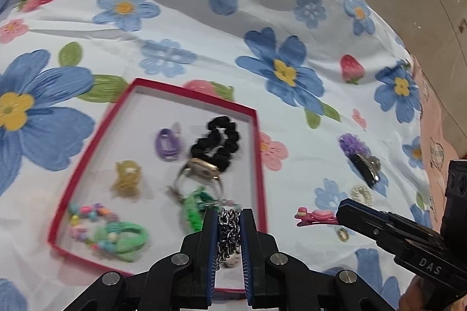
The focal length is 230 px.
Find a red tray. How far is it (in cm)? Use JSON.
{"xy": [257, 175], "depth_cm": 29.6}
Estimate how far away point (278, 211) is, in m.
0.297
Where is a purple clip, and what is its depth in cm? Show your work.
Location: (167, 146)
Edges: (154, 147), (182, 142)
Size in pixels = √((182 - 154)² + (147 - 142)²) = 28 px
Actual size ≈ 3.8 cm
Distance = focal length × actual size / size in pixels = 230 × 3.8 / 28 = 31.2 cm
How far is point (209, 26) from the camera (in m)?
0.477
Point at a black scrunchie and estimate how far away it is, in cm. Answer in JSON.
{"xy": [218, 144], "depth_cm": 31.8}
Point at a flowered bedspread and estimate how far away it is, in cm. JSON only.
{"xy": [165, 8], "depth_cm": 41.9}
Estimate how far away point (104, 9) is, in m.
0.355
